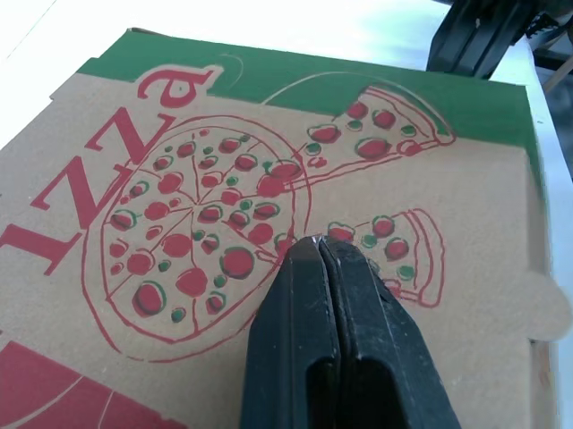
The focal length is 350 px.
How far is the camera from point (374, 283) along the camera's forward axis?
74 mm

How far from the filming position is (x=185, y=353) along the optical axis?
0.094 meters

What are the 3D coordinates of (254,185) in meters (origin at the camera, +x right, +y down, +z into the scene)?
(-0.012, -0.010, 0.128)

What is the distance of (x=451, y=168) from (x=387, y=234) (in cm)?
3.7

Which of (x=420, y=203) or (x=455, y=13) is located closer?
(x=420, y=203)

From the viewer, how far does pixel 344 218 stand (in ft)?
0.375

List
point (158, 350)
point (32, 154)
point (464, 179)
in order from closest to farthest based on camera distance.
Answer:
point (158, 350), point (464, 179), point (32, 154)

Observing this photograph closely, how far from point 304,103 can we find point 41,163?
11.6 cm

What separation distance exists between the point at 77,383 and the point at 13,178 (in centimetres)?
9.9

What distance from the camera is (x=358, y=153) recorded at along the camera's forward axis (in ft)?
0.431

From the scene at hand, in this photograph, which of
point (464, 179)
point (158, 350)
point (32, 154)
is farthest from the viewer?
point (32, 154)

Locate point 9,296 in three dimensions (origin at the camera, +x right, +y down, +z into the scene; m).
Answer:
(-0.089, 0.026, 0.110)

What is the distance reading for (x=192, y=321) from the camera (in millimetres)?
99

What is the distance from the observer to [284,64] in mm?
172

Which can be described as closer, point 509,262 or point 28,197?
point 509,262

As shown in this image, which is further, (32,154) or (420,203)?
(32,154)

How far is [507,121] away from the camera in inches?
5.29

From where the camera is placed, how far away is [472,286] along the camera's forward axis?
95mm

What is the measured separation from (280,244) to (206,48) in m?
0.134

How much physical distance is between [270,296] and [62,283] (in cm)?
7.8

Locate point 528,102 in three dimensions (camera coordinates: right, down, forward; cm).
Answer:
(9.7, -4.5, 14.0)

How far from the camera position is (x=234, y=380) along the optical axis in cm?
8.8

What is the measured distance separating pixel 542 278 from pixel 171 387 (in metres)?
0.103
